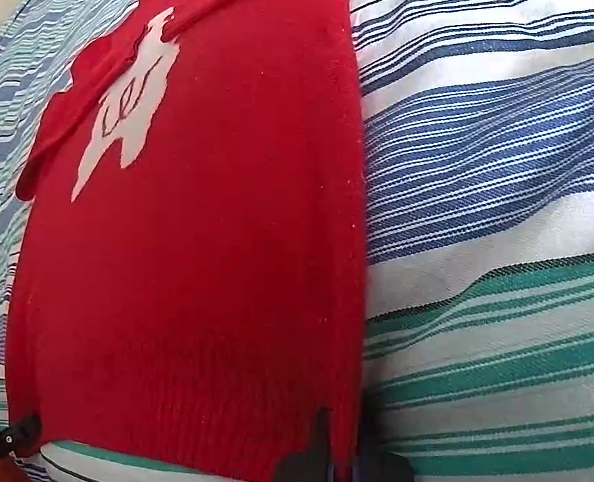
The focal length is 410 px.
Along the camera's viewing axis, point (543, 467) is 0.07 m out.
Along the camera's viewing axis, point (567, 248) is 0.08 m out.
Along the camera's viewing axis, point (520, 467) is 0.07 m out.
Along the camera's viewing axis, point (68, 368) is 0.20 m out.
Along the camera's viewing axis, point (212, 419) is 0.13 m out.
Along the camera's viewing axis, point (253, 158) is 0.16 m out.
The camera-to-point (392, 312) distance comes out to 0.10 m.
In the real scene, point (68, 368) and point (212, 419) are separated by 0.13 m, point to point.
